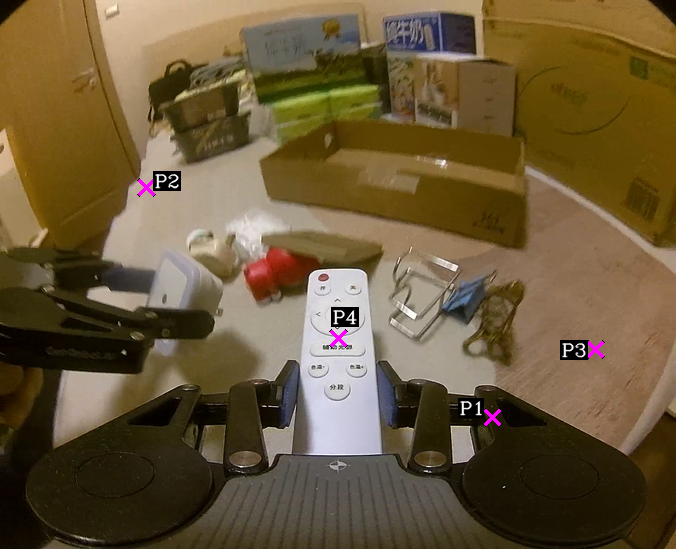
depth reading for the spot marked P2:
60.5cm.
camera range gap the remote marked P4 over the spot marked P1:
6.9cm.
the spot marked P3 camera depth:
19.4cm.
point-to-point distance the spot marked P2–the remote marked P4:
69.4cm.
